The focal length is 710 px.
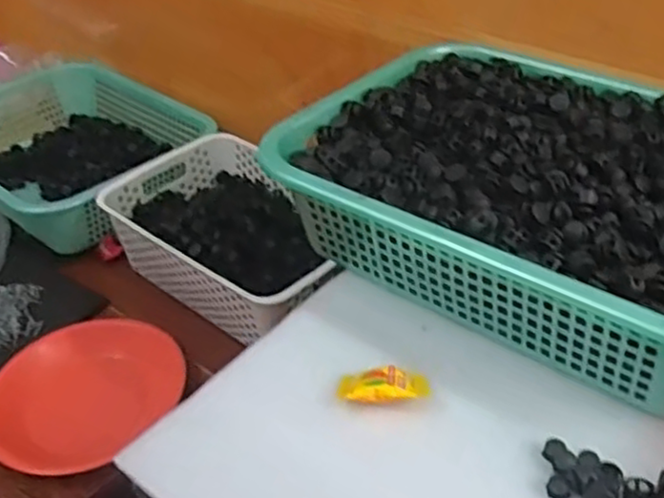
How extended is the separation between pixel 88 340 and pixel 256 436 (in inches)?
16.77

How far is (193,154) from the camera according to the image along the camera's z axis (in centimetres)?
96.7

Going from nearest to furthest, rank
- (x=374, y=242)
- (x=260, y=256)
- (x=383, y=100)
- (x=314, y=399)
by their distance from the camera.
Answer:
(x=314, y=399), (x=374, y=242), (x=383, y=100), (x=260, y=256)

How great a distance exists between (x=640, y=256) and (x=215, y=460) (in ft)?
0.964

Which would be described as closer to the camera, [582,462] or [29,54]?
[582,462]

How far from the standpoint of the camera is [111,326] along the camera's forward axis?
32.46 inches

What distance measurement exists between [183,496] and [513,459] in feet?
0.643

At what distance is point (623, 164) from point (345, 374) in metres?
0.261

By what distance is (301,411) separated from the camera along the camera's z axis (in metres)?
0.462

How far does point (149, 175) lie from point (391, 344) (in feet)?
1.773

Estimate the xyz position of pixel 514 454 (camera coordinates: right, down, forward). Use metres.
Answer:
(0.112, 0.125, 0.431)

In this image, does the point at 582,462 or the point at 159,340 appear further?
the point at 159,340

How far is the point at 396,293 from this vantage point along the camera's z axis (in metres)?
0.522

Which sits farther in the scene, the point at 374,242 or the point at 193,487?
the point at 374,242

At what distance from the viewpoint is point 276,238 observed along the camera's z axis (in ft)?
2.817

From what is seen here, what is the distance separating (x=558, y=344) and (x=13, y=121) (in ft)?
3.360

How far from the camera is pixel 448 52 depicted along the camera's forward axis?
0.691 meters

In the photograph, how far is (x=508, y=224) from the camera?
478 mm

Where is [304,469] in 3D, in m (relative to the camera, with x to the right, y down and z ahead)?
(-0.016, 0.133, 0.437)

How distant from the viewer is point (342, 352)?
1.609ft

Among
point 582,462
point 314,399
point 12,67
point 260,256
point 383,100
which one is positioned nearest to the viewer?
point 582,462

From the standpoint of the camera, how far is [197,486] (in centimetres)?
42.6

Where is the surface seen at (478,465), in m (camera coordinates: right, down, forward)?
(0.089, 0.130, 0.430)
